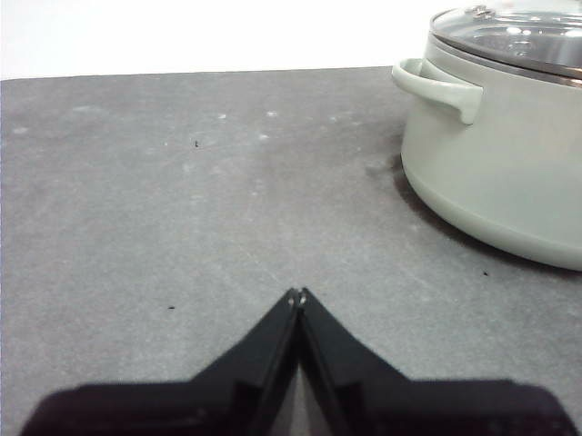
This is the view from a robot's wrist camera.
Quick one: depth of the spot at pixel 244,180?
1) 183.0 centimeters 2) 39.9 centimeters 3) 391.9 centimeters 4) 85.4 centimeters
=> 2) 39.9 centimeters
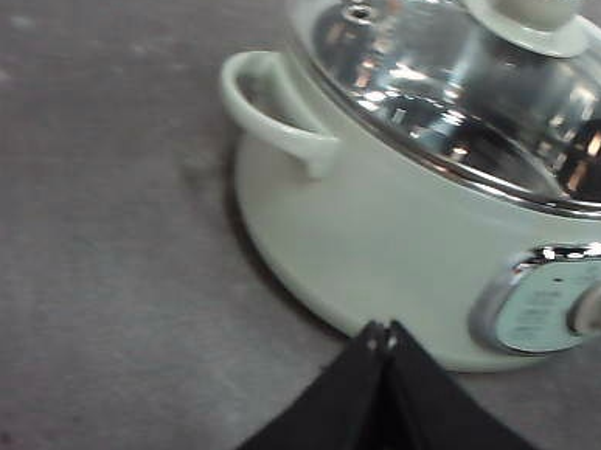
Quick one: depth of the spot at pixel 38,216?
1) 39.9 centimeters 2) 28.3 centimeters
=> 1) 39.9 centimeters
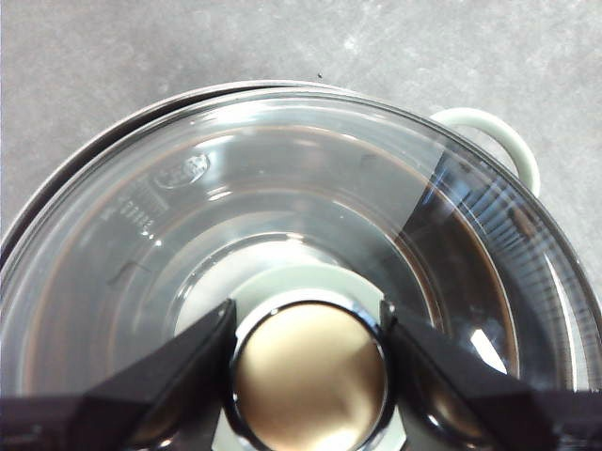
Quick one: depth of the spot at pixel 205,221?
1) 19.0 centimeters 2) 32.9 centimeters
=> 1) 19.0 centimeters
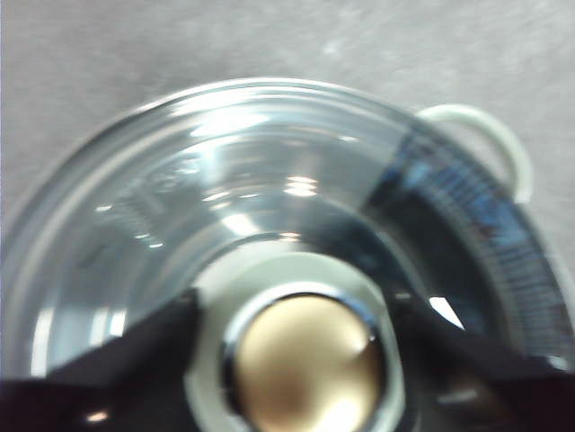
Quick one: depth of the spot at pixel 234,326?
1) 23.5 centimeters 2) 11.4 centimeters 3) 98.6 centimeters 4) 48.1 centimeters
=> 2) 11.4 centimeters
